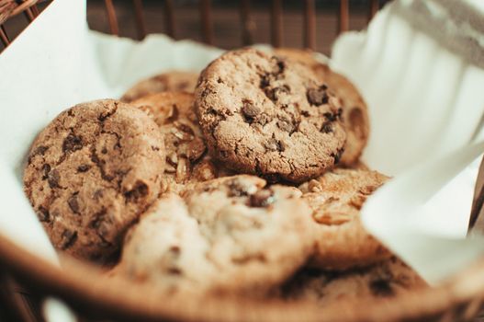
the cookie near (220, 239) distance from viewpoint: 0.296 meters
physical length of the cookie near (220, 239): 0.074 meters
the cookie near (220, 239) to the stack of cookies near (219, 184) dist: 0.035 meters
